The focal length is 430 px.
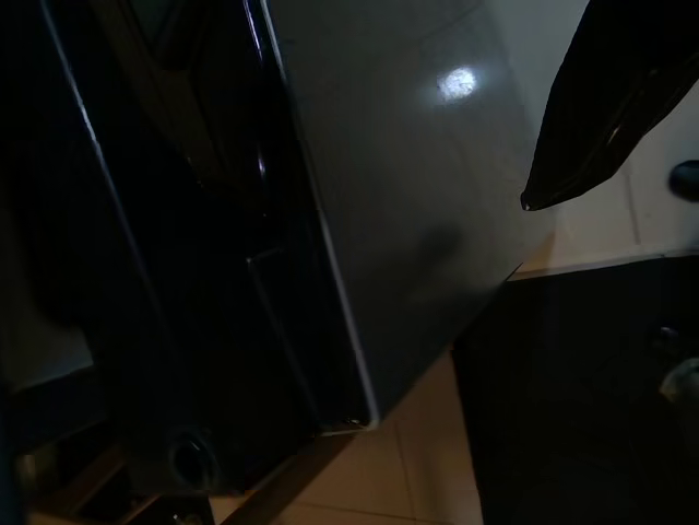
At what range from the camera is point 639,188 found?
67.1 centimetres

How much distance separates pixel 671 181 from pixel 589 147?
723mm

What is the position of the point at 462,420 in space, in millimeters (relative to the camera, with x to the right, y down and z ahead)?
(229, 306, 880)

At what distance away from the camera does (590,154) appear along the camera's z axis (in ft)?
0.282

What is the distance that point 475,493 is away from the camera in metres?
0.900

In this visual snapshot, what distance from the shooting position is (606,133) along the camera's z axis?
8.1 centimetres

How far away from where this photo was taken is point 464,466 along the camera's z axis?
907 millimetres

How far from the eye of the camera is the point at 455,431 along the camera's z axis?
2.959 ft

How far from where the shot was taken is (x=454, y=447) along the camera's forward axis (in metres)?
0.911

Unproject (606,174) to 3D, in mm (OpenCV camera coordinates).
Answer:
(56, -21, 94)

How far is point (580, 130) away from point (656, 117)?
0.51 inches

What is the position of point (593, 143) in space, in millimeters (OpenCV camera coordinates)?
(48, -25, 84)

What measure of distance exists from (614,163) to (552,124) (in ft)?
0.051

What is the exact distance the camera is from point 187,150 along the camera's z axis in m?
0.087

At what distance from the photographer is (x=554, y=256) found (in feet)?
2.454
